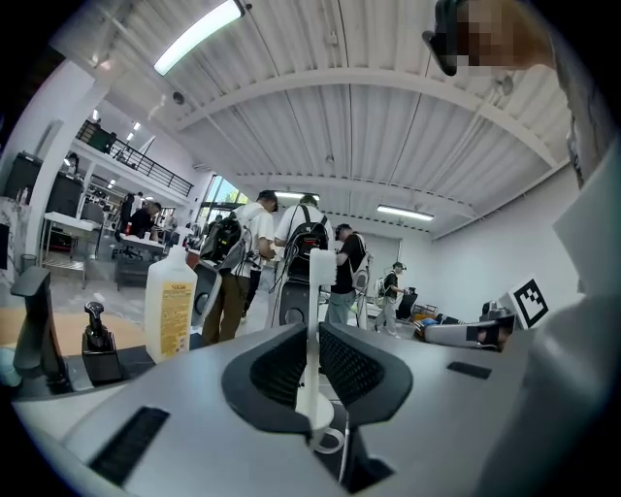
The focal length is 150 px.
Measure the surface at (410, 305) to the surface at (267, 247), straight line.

Roughly 3.98m.

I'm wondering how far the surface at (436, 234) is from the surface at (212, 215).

Best guess: 7.24m.

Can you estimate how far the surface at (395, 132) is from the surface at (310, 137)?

About 1.21m.

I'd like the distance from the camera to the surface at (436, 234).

3.51m or so.

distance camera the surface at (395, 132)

It's roughly 1.41m from the lens.

